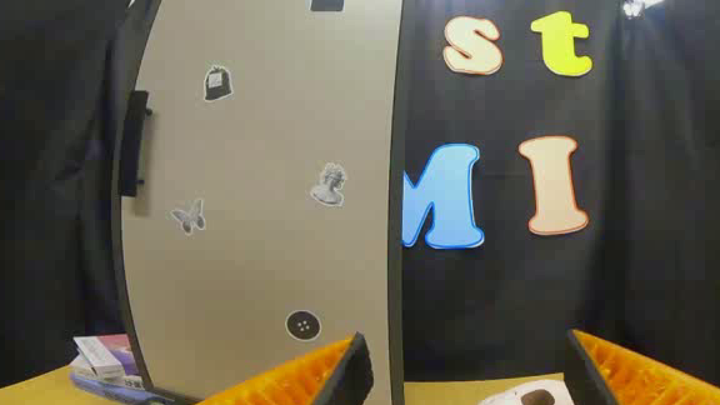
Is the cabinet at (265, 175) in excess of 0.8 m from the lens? nope
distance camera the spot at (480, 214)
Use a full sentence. The distance between the camera and the spot at (480, 214) comes out to 1.119 m.
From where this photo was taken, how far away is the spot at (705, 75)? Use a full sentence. The z-distance from the camera to the spot at (705, 75) is 0.573 m.
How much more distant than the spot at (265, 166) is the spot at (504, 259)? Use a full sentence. Relative to the spot at (265, 166), the spot at (504, 259) is further back by 0.639 m.
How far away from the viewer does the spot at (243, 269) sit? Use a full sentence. In camera coordinates, the spot at (243, 269) has a depth of 0.472 m.
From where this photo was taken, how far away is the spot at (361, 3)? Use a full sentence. The camera sees the spot at (361, 3) at a depth of 0.447 m.
